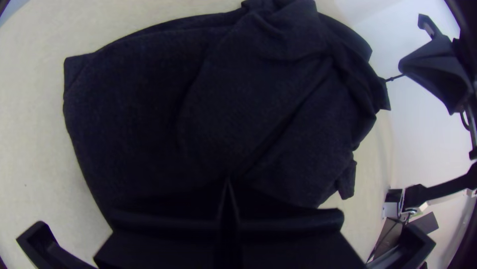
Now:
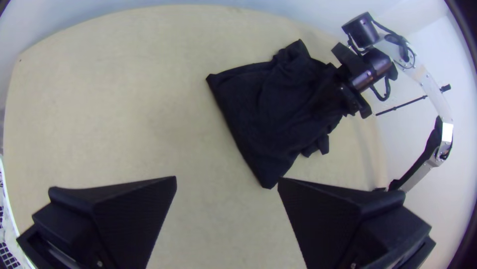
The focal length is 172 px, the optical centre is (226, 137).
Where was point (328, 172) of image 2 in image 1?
[347, 212]
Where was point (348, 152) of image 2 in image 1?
[369, 162]
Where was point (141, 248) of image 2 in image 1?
on the gripper
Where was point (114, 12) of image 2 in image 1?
out of view
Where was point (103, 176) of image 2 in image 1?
out of view
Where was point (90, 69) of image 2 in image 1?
out of view
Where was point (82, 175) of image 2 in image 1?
out of view
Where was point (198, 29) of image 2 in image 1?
out of view
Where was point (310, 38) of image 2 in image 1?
out of view
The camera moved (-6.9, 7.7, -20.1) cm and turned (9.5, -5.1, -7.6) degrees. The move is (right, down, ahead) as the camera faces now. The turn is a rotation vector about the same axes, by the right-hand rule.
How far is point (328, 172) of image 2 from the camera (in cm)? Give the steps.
In image 1: (347, 212)
Lens distortion: too large to triangulate
Estimated depth ≈ 34.7 cm
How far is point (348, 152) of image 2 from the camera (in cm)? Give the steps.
In image 1: (369, 162)
Lens distortion: too large to triangulate
Estimated depth ≈ 39.7 cm
